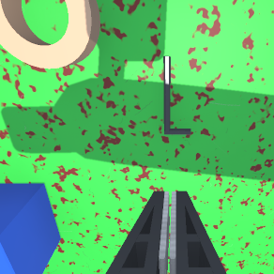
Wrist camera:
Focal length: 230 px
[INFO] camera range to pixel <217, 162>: 17.5 centimeters
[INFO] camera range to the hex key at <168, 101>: 16.0 centimeters
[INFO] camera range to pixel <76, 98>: 17.1 centimeters
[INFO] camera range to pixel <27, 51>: 14.6 centimeters
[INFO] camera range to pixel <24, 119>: 18.1 centimeters
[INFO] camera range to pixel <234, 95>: 15.6 centimeters
